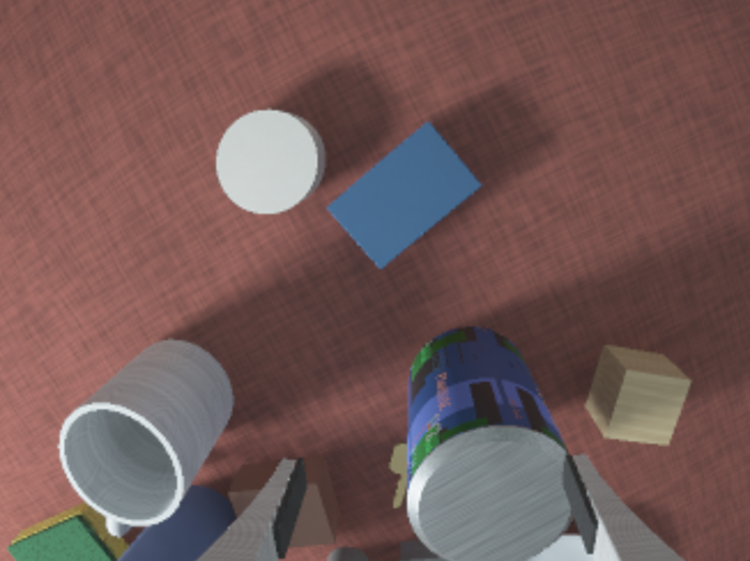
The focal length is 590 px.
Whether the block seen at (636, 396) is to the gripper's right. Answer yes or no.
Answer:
Yes
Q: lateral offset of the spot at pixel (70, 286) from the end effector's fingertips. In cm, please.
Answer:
21.3cm left
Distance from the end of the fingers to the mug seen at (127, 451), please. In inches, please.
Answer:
~8.1in
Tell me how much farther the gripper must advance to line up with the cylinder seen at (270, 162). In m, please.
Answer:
~0.116m
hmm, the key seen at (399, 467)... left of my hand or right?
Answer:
Left
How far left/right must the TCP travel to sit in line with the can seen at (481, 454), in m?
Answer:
0.017m right
